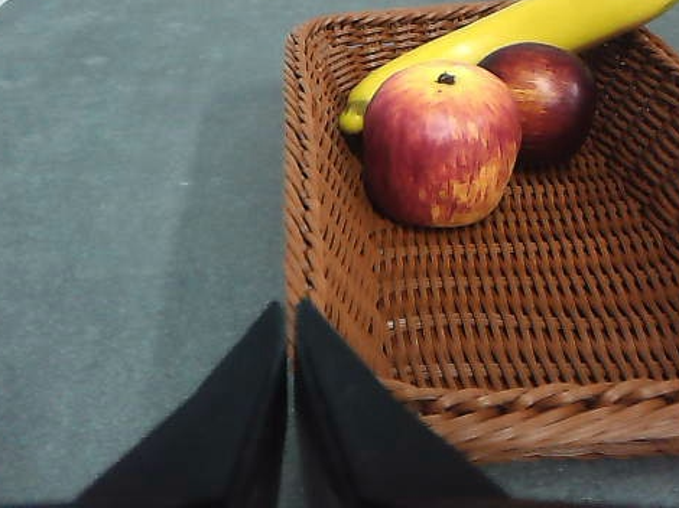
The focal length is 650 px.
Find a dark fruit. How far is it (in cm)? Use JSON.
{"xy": [539, 97], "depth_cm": 31.1}
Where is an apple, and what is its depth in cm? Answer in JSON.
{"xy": [441, 145], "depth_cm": 27.3}
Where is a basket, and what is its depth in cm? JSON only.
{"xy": [629, 420], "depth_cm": 16.9}
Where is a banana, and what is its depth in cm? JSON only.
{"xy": [539, 18], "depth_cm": 35.3}
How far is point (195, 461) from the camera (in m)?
0.07
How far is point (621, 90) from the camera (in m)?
0.35
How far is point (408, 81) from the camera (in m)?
0.29
